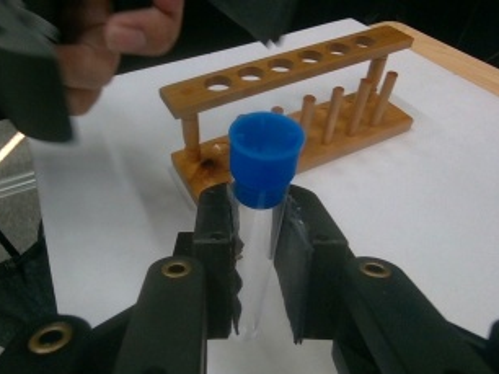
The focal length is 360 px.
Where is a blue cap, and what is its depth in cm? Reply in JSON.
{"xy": [266, 134], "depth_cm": 6.4}
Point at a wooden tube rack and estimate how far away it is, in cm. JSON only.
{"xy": [367, 118], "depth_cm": 35.6}
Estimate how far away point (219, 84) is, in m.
0.29
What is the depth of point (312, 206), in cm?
8.9
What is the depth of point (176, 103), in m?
0.27
